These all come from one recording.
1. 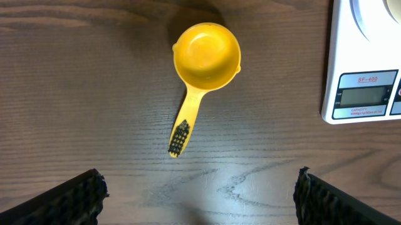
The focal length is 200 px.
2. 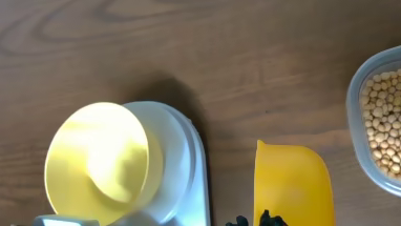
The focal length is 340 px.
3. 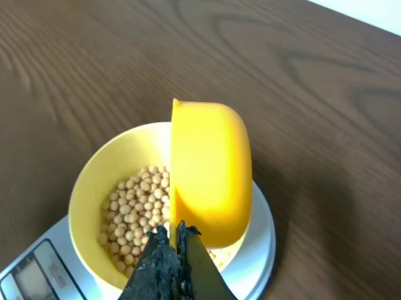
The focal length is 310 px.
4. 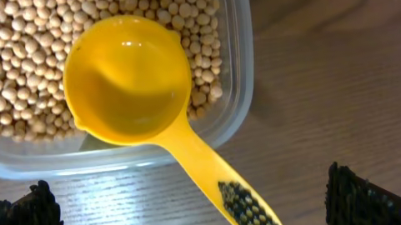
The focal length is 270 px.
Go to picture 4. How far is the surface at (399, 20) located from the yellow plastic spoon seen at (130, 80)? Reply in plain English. My estimate is 22.4 cm.
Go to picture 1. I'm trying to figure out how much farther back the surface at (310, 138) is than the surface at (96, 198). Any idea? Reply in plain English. The surface at (310, 138) sits 17.0 cm further back.
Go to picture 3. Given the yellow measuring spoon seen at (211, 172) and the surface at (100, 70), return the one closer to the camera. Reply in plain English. It's the yellow measuring spoon seen at (211, 172).
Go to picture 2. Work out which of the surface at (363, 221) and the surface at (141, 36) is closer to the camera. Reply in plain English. Looks like the surface at (363, 221).
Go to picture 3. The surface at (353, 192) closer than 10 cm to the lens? No
